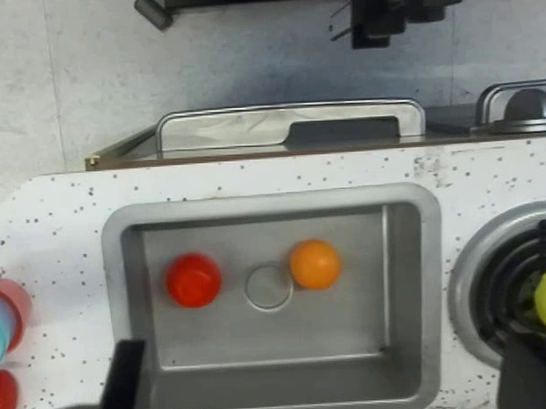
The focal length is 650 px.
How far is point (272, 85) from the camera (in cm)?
101.3
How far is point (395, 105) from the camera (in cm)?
59.3
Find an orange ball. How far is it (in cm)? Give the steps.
Location: (316, 265)
Edges: (289, 264), (342, 264)
Size in the image = 342 − 289 = 53 px
Physical size ≈ 4.3 cm
Distance from the camera = focal length × physical size / size in the image = 650 × 4.3 / 53 = 52.7 cm
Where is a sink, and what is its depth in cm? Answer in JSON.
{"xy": [216, 339], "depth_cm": 57.8}
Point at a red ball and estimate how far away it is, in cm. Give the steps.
Location: (194, 279)
Edges: (165, 280), (221, 280)
Size in the image = 221 − 165 = 56 px
Physical size ≈ 4.7 cm
Distance from the camera = focal length × physical size / size in the image = 650 × 4.7 / 56 = 54.6 cm
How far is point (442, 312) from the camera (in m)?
0.512
